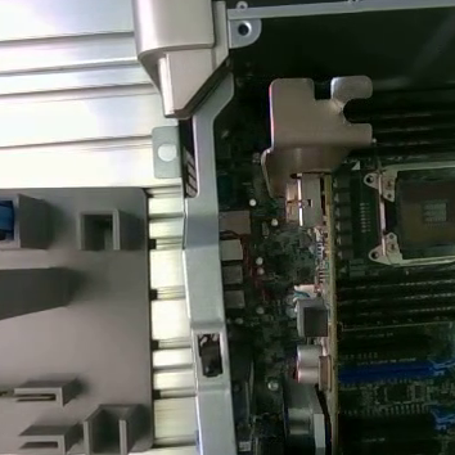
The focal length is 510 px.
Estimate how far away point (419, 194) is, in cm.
37.4
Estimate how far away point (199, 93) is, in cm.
22.9
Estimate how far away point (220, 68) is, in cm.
22.9
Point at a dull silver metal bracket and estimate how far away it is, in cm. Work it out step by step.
Position in the image: (180, 26)
Edge pixels: (136, 47), (226, 47)
Size in the image = 226 − 136 = 90 px
True size ≈ 4.1 cm
Depth = focal length × true size / size in the image = 510 × 4.1 / 90 = 23.2 cm
